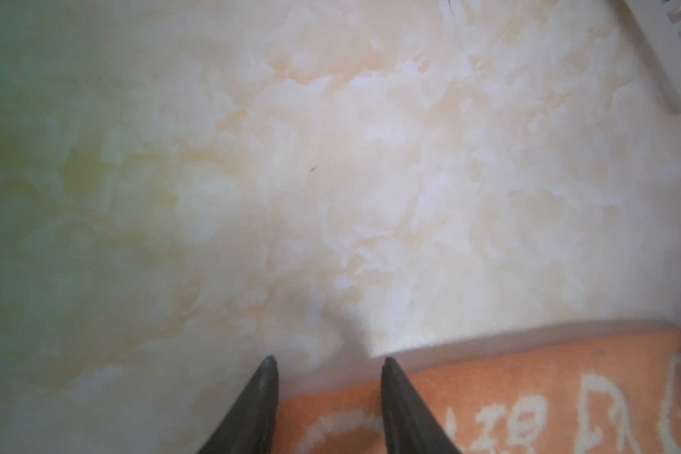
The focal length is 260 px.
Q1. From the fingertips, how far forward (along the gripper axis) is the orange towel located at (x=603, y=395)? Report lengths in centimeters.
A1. It's 0.7cm.

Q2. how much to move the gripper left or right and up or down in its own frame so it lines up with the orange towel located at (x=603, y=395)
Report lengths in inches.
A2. Shift 4.9in right and 1.0in down.

